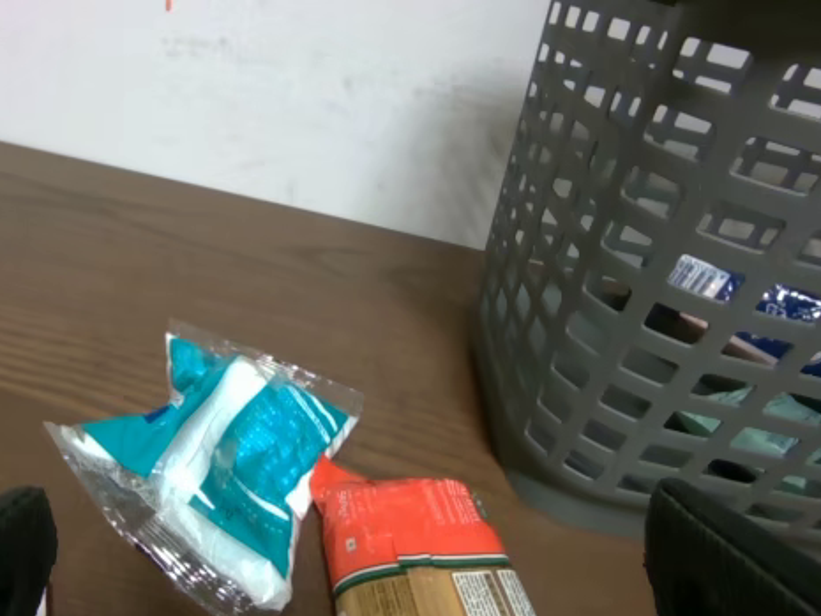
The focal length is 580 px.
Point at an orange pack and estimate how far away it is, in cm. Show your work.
Location: (419, 548)
Edge pixels: (325, 551), (505, 551)
Apparent size = 505 - 325 = 180 px
Physical size ≈ 7.9 cm
Depth = focal length × physical size / apparent size = 580 × 7.9 / 180 = 25.5 cm
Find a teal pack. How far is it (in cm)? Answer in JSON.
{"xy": [233, 449], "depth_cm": 25.4}
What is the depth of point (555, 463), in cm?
29.0
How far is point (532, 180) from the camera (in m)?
0.342
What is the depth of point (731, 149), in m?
0.189
